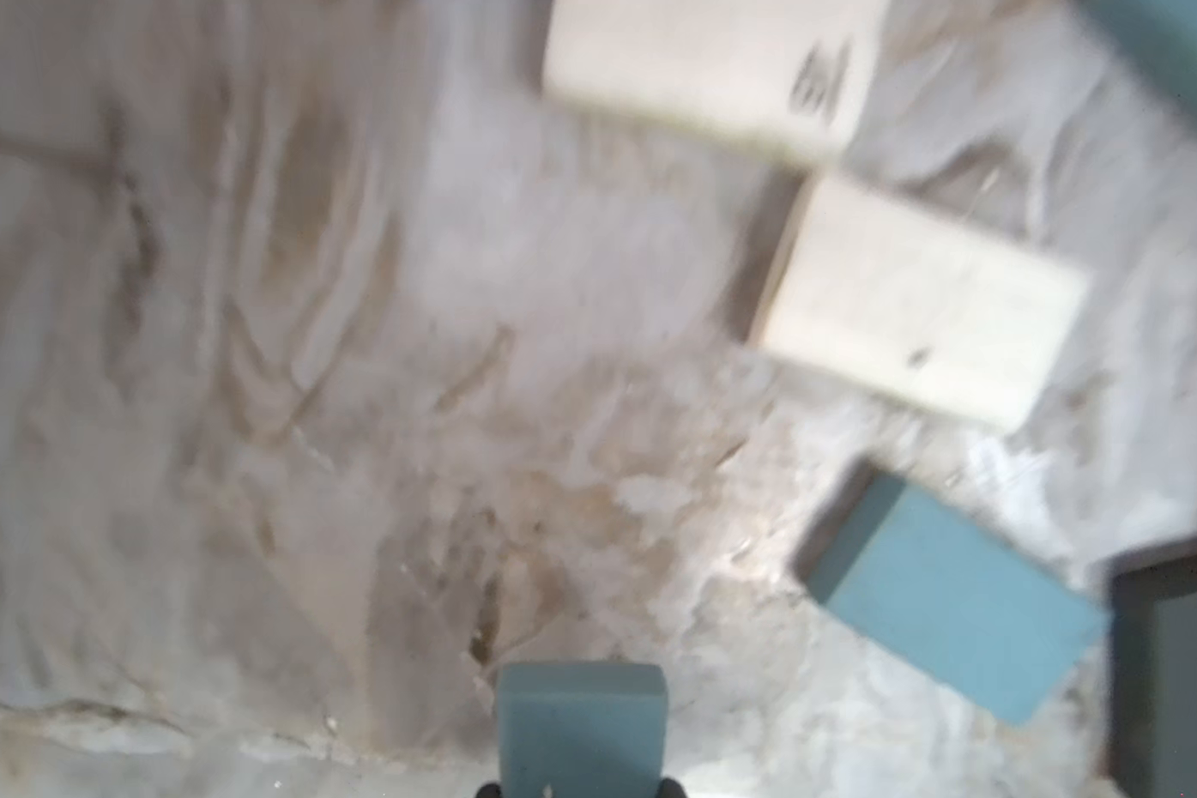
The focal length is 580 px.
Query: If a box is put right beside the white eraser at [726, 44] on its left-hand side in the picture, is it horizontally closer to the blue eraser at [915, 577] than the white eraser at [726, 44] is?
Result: no
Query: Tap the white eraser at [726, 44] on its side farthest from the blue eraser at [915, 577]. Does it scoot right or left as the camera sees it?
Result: right
